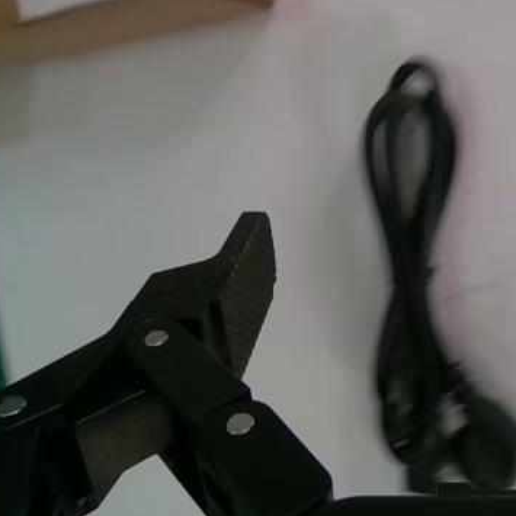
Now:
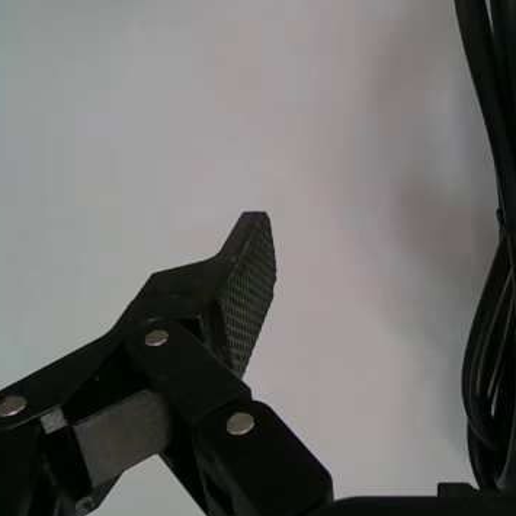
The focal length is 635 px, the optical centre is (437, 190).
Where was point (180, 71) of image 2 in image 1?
[228, 216]
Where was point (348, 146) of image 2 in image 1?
[324, 259]
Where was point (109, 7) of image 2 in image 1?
[189, 179]
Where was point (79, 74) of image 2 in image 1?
[162, 216]
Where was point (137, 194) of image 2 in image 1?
hidden
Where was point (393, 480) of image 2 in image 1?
[344, 478]
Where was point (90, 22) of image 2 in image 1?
[175, 186]
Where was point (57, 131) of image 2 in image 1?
[141, 251]
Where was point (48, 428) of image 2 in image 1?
on the gripper
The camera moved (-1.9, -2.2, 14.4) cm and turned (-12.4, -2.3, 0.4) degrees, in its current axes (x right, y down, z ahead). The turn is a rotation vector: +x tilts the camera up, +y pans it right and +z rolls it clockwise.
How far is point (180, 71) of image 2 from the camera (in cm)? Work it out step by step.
Match in image 1: (228, 216)
Lens distortion: small
Without the rotation = (228, 216) rotated by (12.4, 2.3, -0.4) degrees = (253, 79)
Disparity in x = 253 - 180 = 73 px
Pixels from centre = 253 - 437 = -184 px
Depth = (focal length · move right - pixels from centre · move ahead) / disparity = (635 · (-1.9) - (-184) · 14.4) / 73 = (-1206.5 - (-2649.6)) / 73 = 1443.1 / 73 = 19.8 cm
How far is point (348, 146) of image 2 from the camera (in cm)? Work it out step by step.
Match in image 1: (324, 259)
Lens distortion: small
Without the rotation = (324, 259) rotated by (12.4, 2.3, -0.4) degrees = (350, 122)
Disparity in y = 122 - 146 = -24 px
Pixels from centre = 122 - 190 = -68 px
Depth = (focal length · move down - pixels from centre · move ahead) / disparity = (635 · (-2.2) - (-68) · 14.4) / (-24) = (-1397 - (-979.2)) / (-24) = -417.8 / (-24) = 17.4 cm
